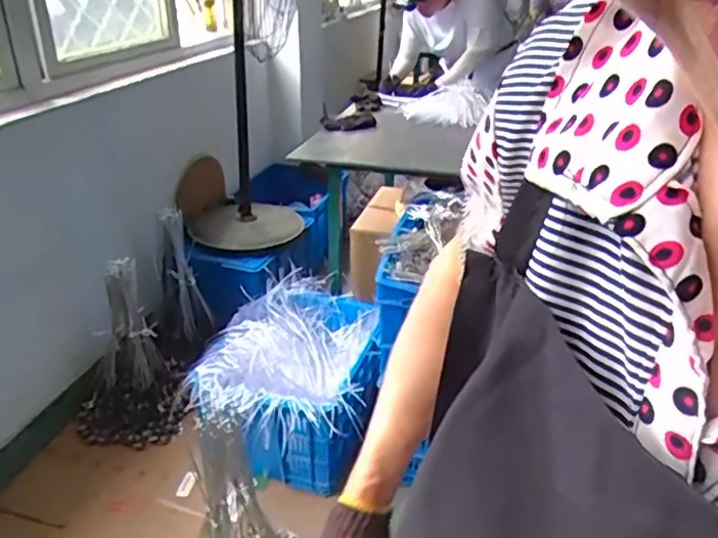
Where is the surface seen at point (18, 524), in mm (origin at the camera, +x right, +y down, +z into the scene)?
(-874, 656, 1603)

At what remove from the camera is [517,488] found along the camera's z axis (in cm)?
25.3

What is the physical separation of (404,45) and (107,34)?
3.603ft

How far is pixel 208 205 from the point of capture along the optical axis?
2.41 metres

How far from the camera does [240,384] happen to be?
5.075 feet

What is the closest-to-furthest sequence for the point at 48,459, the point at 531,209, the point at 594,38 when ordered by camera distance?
the point at 594,38
the point at 531,209
the point at 48,459

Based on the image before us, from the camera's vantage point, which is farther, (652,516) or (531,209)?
(531,209)

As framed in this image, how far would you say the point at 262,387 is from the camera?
1.55 metres

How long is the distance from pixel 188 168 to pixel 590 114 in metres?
2.32

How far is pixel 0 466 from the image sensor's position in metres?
1.68

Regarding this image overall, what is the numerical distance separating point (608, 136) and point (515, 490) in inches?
5.63

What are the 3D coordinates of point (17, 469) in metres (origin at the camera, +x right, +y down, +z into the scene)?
(-0.962, 0.567, 1.759)

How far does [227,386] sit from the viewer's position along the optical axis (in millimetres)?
1555

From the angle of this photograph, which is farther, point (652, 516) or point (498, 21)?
point (498, 21)

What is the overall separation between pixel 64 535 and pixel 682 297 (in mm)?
1791

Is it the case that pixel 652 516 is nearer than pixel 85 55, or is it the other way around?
pixel 652 516

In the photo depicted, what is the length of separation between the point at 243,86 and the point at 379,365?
3.121ft

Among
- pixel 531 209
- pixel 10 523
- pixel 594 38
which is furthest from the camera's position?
pixel 10 523

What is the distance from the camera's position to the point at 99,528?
1609mm

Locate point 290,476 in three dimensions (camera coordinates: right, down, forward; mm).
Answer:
(-178, 541, 1631)

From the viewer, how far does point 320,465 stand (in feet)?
5.29

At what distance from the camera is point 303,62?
2.65m

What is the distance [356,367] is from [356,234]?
1.686ft
